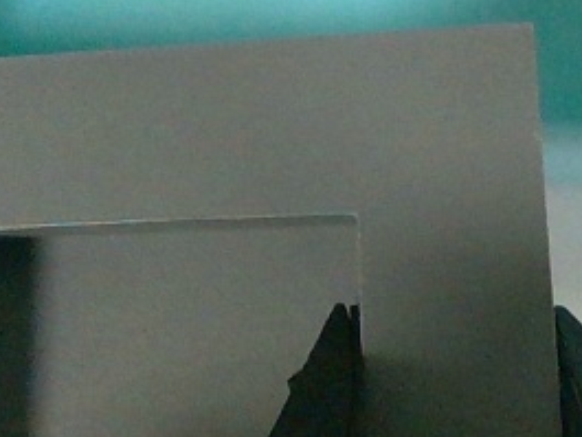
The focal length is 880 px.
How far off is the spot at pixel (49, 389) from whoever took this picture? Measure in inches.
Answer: Maybe 4.3 in.
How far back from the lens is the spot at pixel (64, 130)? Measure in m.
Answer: 0.097 m, roughly.
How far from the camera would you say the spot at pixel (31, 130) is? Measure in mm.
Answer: The depth is 98 mm.
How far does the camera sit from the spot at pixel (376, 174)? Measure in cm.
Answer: Close to 9.1 cm.
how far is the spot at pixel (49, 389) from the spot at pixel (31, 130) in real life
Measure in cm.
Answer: My estimate is 3.2 cm.
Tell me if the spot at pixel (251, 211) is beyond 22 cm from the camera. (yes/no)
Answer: No
